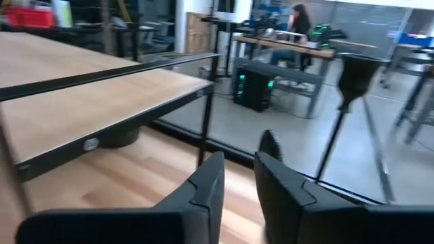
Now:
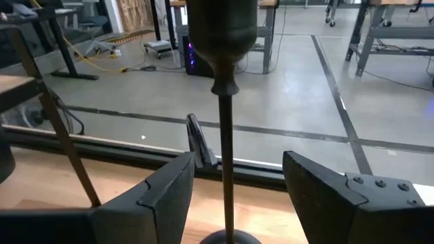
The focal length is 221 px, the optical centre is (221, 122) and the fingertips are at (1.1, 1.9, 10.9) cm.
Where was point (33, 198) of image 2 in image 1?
[152, 156]
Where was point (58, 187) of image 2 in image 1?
[158, 150]
